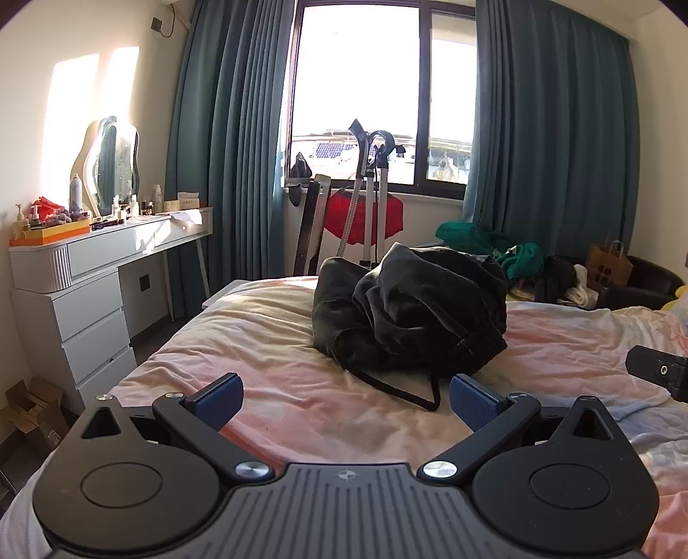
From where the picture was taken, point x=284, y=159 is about 1.79 metres away.
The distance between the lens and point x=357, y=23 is 1.56 metres.
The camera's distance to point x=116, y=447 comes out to 0.06 metres.
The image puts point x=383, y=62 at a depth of 1.64 metres.
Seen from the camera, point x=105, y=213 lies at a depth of 1.23 metres.
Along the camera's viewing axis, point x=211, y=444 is 0.07 metres out.
